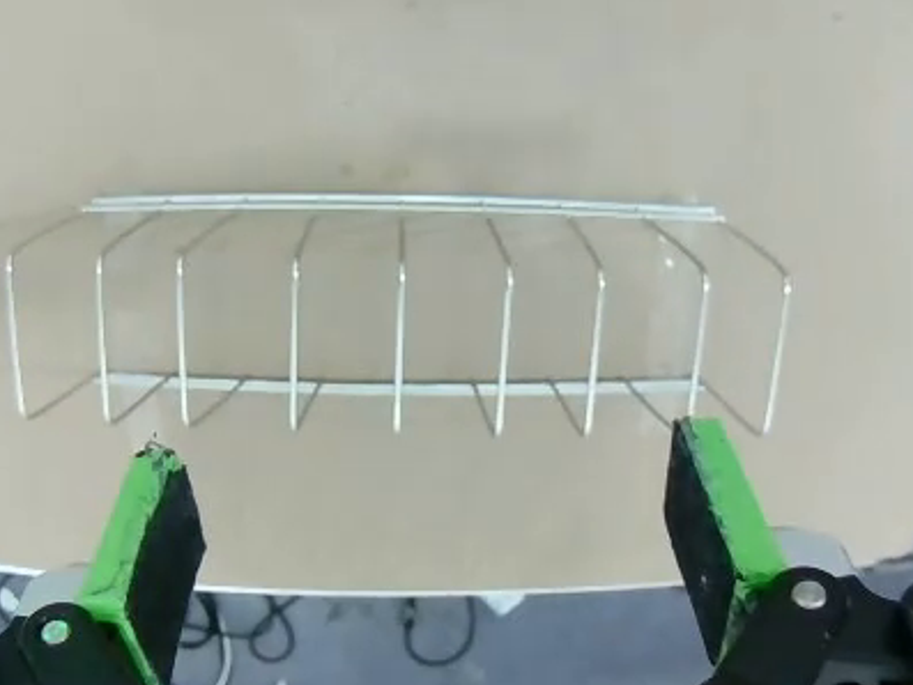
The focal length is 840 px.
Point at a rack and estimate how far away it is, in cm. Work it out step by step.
Pixel: (412, 254)
Endpoints: (395, 431), (400, 196)
Apparent size = √((400 − 395)² + (431 − 196)²) = 235 px
Physical size ≈ 11.2 cm
Depth = focal length × physical size / apparent size = 840 × 11.2 / 235 = 40.0 cm
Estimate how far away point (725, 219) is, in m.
0.391
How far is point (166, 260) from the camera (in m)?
0.387
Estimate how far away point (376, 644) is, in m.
1.469
